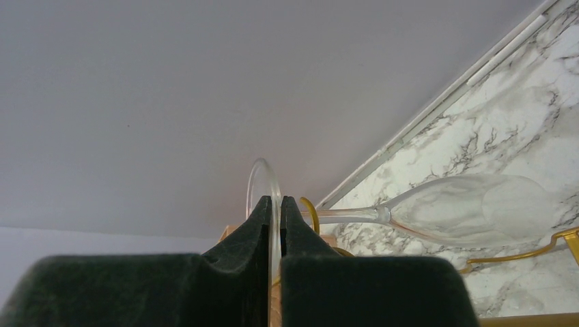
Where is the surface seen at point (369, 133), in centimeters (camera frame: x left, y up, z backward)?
(-16.1, 6.5, -61.2)

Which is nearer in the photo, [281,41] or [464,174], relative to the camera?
[281,41]

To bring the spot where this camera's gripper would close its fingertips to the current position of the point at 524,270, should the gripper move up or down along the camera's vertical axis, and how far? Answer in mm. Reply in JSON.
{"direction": "down", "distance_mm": 109}

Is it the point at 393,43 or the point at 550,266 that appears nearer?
the point at 550,266

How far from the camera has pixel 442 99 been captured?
0.515 meters

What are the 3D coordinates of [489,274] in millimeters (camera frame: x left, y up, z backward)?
(-265, -146, -390)

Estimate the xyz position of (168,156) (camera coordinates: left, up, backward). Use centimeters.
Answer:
(25.4, 1.9, -61.2)

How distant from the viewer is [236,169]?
26.68 inches

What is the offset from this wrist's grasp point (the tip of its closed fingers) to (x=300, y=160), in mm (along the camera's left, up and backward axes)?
(-25, 30, -523)

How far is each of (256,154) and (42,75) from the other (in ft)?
1.216

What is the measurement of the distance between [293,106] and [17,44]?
38.9 centimetres

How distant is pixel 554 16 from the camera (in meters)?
0.375

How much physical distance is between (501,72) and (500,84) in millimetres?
17

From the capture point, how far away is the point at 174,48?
406 mm

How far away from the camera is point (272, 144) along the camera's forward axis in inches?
24.01

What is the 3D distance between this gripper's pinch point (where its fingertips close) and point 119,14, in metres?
0.358

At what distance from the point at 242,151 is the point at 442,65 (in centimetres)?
39.9

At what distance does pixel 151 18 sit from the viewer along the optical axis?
36.9 centimetres

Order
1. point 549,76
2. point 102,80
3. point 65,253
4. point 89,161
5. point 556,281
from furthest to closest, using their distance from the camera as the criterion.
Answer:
point 65,253 → point 89,161 → point 102,80 → point 549,76 → point 556,281

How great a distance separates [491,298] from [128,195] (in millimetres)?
757

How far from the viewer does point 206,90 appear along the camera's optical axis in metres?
0.474

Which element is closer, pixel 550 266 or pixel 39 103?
pixel 550 266

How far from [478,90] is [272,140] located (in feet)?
1.195

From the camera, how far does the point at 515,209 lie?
1.219 feet

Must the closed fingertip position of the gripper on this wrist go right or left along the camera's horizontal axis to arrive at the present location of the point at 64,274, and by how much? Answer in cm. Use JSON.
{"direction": "left", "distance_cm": 2.0}

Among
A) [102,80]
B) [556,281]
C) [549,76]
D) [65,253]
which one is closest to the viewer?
[556,281]

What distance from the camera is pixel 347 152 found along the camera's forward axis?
664 mm
